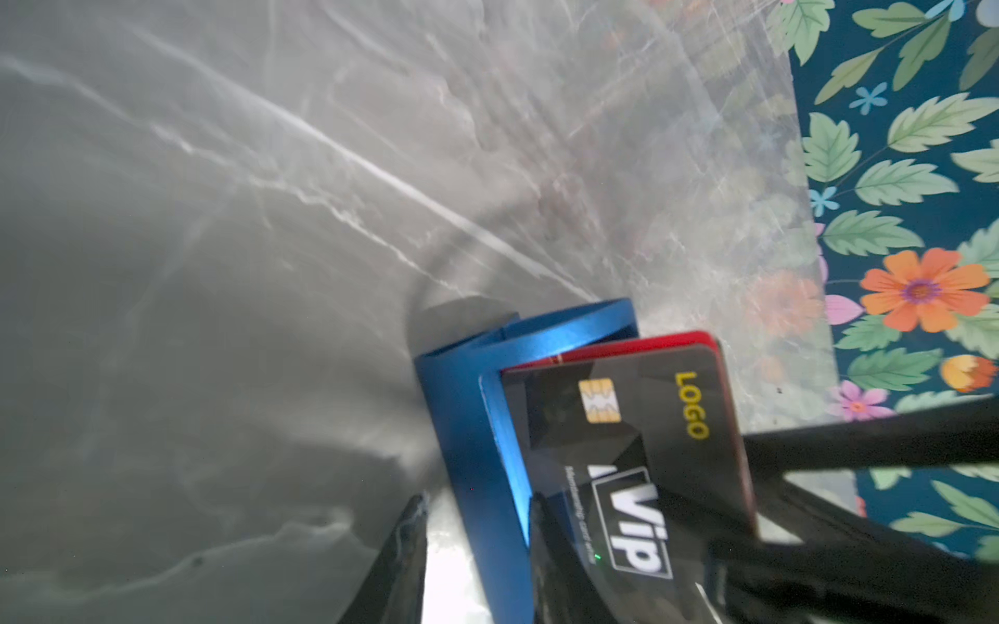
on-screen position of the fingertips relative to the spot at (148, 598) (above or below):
above
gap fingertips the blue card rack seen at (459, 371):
4 cm
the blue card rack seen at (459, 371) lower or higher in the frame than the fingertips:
higher
